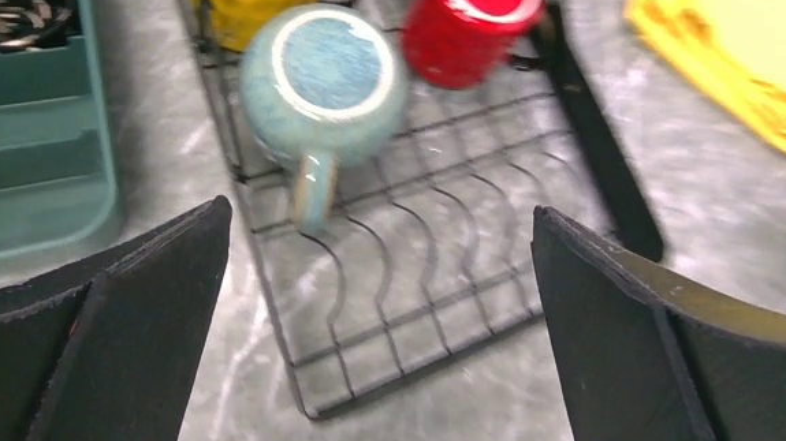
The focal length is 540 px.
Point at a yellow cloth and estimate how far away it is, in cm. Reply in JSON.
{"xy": [729, 2], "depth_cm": 56.7}
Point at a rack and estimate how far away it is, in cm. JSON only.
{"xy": [417, 279], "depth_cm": 40.3}
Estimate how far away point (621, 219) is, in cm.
42.9
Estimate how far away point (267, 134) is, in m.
0.317
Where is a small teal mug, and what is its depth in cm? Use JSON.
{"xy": [323, 74], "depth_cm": 31.6}
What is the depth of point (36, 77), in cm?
34.0
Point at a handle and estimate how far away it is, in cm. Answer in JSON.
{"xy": [316, 176], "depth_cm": 31.5}
